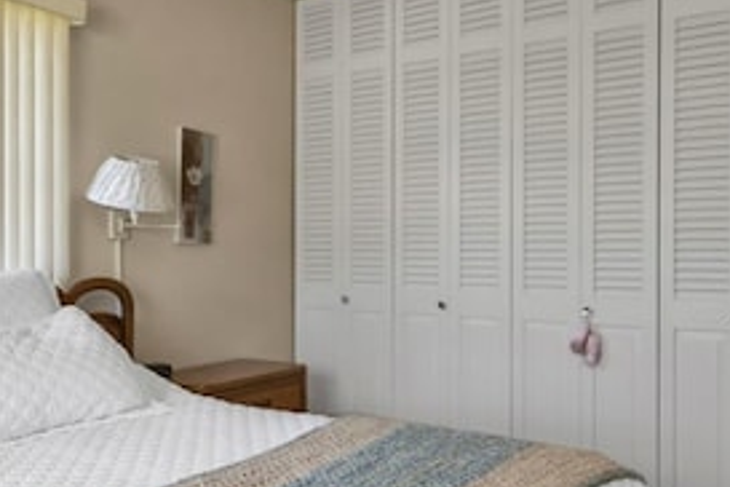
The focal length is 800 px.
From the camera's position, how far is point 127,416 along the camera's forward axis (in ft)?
7.09

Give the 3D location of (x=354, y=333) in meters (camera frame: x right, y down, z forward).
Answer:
(-0.07, 0.45, 3.98)

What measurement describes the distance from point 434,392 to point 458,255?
0.64 meters

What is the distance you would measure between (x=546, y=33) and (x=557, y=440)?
170 cm

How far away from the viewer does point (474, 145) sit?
144 inches

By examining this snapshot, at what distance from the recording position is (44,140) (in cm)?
283

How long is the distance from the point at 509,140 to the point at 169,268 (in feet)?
5.15

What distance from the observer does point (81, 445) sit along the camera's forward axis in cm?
185

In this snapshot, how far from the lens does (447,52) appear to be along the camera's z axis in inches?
147

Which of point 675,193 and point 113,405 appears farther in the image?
point 675,193

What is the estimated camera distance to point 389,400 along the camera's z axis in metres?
3.86

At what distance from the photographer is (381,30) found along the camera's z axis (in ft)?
12.9

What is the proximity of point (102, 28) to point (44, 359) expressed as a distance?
1.59 m

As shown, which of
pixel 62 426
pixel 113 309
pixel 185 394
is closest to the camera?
pixel 62 426

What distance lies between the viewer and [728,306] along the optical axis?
10.1 feet

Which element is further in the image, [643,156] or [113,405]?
[643,156]

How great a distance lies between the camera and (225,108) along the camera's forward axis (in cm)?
374

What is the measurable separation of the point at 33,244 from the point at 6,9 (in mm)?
821

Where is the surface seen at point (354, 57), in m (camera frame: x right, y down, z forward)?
(-0.07, -0.91, 4.02)

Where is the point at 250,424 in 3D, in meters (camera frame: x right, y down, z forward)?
(-0.32, 0.50, 2.15)

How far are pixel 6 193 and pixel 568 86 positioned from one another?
2.25m

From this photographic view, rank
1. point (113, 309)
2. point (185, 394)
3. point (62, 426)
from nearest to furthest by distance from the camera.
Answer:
point (62, 426) → point (185, 394) → point (113, 309)

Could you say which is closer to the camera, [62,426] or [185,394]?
[62,426]
